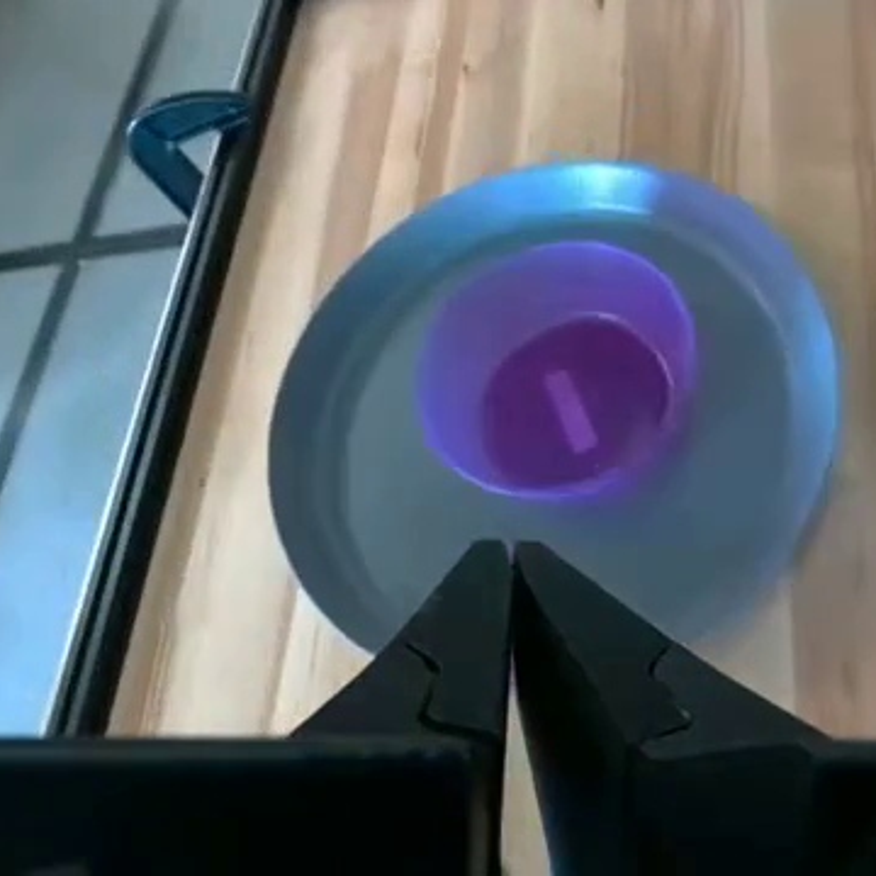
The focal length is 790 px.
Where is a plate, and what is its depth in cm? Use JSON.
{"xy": [682, 543], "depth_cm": 32.5}
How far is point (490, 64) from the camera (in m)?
0.491
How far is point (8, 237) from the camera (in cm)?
224.9
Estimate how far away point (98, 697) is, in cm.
39.5
